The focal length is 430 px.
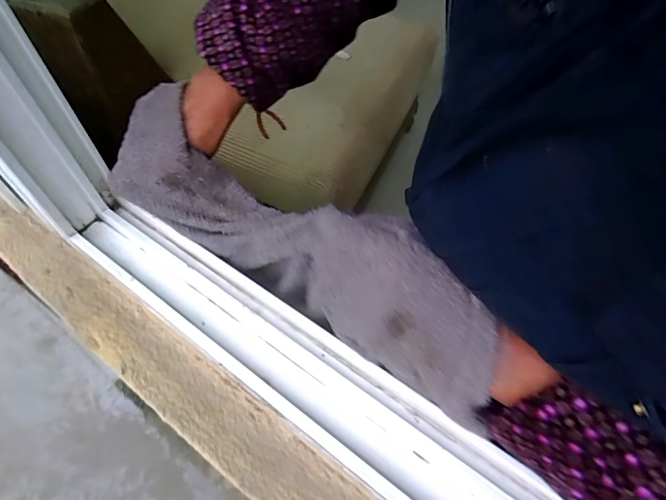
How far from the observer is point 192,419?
0.374 meters

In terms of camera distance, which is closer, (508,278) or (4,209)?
(508,278)

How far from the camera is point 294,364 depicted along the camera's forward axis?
381 mm

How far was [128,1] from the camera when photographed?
1.632m

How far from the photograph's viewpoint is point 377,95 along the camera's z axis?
1.263m

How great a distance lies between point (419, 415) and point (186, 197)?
0.284m

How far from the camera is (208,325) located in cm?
39.8

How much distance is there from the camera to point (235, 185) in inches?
16.44

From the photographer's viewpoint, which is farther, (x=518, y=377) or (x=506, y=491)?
(x=506, y=491)

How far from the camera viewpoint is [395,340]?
27.6 cm

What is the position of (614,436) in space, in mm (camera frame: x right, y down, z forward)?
(140, 93, 223)

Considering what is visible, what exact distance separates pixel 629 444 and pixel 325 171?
3.167ft

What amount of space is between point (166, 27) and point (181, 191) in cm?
166.7

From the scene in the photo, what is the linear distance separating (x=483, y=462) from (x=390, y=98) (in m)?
1.139

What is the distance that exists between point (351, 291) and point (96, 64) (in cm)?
128.6

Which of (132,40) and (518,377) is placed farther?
(132,40)

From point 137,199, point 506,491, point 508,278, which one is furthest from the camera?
point 137,199

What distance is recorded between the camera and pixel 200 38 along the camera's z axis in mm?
335

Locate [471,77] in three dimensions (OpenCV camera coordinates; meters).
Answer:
(0.068, -0.085, 0.215)

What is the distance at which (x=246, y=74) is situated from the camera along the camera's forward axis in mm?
336

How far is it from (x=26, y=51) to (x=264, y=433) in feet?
1.279

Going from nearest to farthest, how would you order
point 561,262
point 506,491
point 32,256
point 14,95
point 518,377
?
point 561,262, point 518,377, point 506,491, point 14,95, point 32,256

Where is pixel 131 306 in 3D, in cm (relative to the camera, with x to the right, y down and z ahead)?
(-21.2, 5.9, 44.0)
